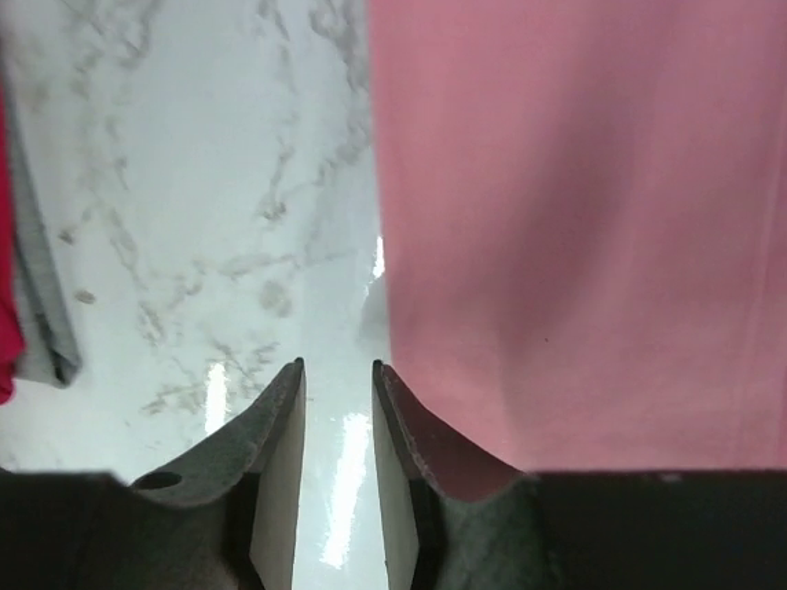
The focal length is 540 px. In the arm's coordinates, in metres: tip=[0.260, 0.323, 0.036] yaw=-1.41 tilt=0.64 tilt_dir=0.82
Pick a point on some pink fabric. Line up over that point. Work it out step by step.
Pink fabric: at (581, 124)
Spot straight below the gripper: (370, 340)
Gap right in the picture ≈ 0.053 m
Gap up in the picture ≈ 0.066 m
Picture right, in the arm's axes = (cos(yaw), sin(yaw)) = (cos(-1.41), sin(-1.41)) = (0.160, -0.987)
Picture up, in the arm's axes = (-sin(yaw), cos(yaw)) = (0.987, 0.160)
Move = gap right * picture right + gap up * picture up = 0.053 * (0.160, -0.987) + 0.066 * (0.987, 0.160) = (0.074, -0.042) m
New position = tip + move = (0.260, 0.323) + (0.074, -0.042) = (0.334, 0.281) m
Distance to move = sqrt(0.074^2 + (-0.042)^2) = 0.085 m
Lined up already (within 0.02 m)? 0.085 >= 0.02, so no
